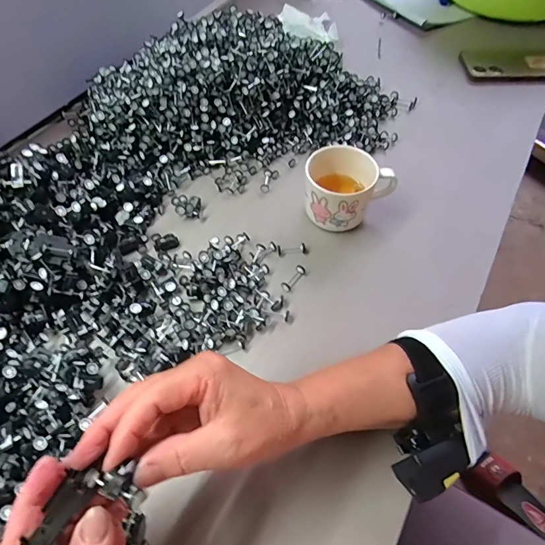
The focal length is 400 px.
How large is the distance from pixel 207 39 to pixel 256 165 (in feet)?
0.533

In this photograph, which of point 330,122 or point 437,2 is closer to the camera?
point 330,122

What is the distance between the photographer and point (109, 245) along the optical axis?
42.3cm

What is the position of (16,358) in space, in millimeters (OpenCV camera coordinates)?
(-227, 76, 356)

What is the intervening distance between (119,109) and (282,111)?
0.196m

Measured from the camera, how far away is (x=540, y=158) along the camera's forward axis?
5.002ft

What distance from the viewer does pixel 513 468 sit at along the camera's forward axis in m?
0.939

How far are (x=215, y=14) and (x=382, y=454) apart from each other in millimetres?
553

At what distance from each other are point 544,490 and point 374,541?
0.898 meters

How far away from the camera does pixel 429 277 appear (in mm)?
440

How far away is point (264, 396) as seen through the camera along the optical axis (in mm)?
254

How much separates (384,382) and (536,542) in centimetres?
37.5

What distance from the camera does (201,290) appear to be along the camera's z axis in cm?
39.3

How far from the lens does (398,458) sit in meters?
0.305

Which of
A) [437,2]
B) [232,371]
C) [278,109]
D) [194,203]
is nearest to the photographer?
[232,371]

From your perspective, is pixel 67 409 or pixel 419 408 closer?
pixel 419 408

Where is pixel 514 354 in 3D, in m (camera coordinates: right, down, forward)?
(0.181, 0.061, 0.301)

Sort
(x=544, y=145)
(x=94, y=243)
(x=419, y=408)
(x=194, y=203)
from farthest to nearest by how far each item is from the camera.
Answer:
(x=544, y=145), (x=194, y=203), (x=94, y=243), (x=419, y=408)

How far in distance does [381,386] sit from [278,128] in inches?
14.22

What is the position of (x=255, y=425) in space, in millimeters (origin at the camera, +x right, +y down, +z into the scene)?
(-11, 92, 242)

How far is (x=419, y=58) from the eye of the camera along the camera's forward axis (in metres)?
0.618

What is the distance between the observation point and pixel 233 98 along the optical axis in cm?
49.3

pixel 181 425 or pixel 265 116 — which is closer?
pixel 181 425
